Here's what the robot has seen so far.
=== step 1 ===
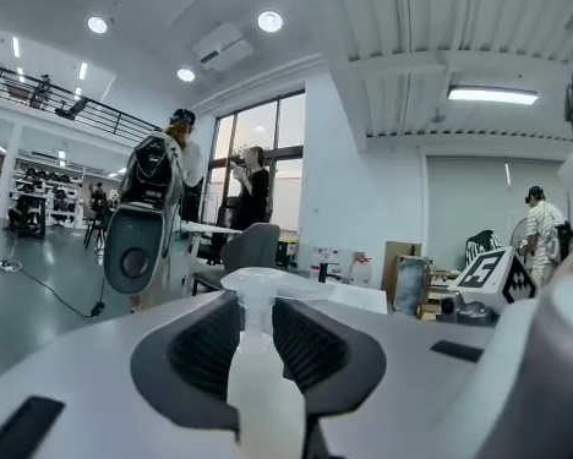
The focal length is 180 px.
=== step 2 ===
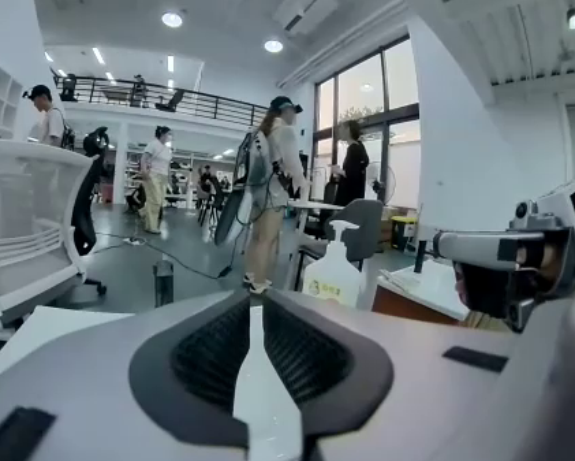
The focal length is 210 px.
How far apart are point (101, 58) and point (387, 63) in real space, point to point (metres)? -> Roughly 8.76 m
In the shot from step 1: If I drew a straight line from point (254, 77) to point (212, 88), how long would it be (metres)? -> Roughly 1.90 m
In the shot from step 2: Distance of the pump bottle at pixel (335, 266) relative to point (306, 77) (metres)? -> Roughly 6.84 m
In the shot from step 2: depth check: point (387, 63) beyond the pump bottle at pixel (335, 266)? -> Yes
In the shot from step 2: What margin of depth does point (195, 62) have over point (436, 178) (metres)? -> Roughly 1.87 m
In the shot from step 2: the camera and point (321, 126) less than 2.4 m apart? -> No
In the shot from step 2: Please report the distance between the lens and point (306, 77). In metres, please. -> Roughly 5.32 m
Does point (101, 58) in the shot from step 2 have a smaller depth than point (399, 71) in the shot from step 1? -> No
